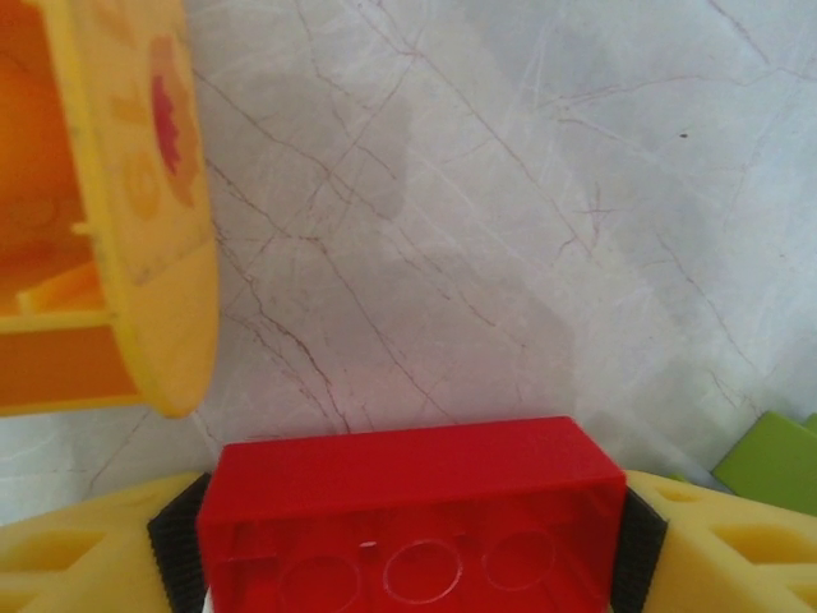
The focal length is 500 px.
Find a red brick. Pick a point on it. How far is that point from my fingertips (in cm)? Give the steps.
Where the fingertips would meet: at (405, 497), depth ≈ 9.3 cm
Red brick: at (409, 491), depth ≈ 7.5 cm
Ahead = object depth - fingertip depth = 7.5 - 9.3 = -1.8 cm
Right of the fingertips ≈ 0.0 cm
Down from the fingertips ≈ -0.8 cm
Distance = √(ahead² + right² + down²) = √((-1.8)² + 0.0² + (-0.8)²) = 2.0 cm
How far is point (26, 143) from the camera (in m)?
0.072
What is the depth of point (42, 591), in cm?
5.5
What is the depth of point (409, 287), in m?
0.087
